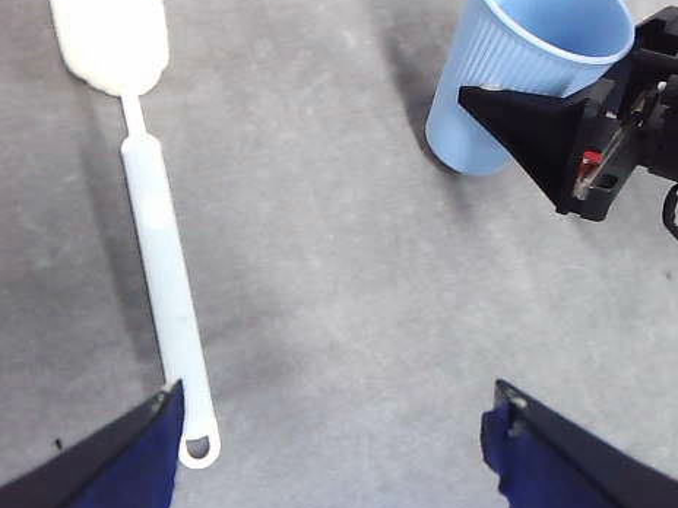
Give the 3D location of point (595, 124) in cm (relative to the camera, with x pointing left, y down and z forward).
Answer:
(-12.1, -6.1, 31.5)

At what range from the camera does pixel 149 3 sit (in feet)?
1.145

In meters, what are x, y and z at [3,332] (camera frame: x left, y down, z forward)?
(0.151, 0.035, 0.300)

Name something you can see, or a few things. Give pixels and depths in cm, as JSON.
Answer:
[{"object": "cup brush", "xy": [143, 199], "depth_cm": 32.8}]

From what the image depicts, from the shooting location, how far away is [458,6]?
0.502 meters

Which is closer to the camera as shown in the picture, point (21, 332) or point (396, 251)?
point (21, 332)

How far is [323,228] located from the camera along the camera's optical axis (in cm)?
38.1

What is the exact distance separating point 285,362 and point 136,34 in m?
0.184

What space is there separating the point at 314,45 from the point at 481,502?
392mm

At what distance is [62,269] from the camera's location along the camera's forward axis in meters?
0.321

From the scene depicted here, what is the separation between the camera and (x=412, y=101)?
446 mm

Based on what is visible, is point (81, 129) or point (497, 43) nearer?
point (497, 43)

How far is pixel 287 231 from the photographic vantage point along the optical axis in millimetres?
372

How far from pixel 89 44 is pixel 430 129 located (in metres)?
0.194

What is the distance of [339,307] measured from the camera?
36.3 centimetres

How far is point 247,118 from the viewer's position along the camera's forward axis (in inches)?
15.53

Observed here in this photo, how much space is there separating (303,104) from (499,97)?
0.128 metres

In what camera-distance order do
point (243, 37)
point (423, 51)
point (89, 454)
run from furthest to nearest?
point (423, 51), point (243, 37), point (89, 454)
